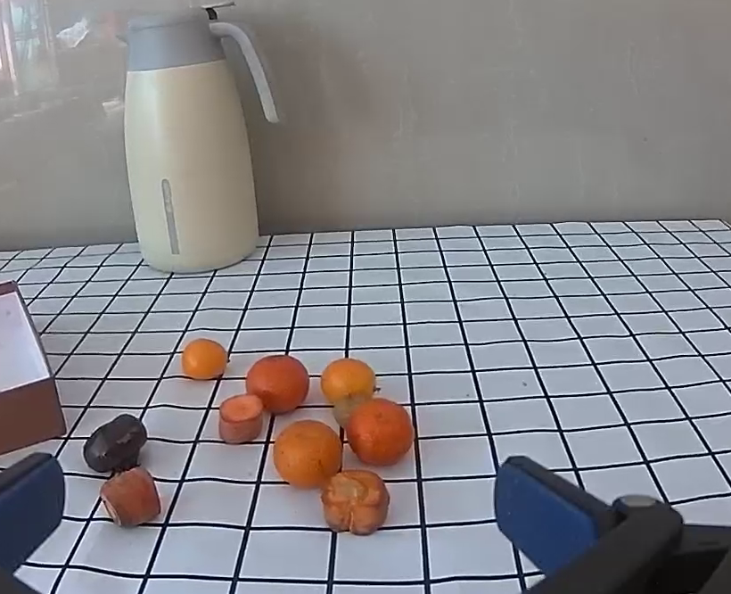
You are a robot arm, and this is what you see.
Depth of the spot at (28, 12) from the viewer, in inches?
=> 27.3 in
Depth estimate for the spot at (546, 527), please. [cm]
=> 11.2 cm
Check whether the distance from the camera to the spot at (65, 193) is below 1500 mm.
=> yes
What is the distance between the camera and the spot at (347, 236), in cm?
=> 75.7 cm
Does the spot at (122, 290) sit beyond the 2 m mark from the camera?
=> no
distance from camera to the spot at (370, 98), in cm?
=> 74.1 cm
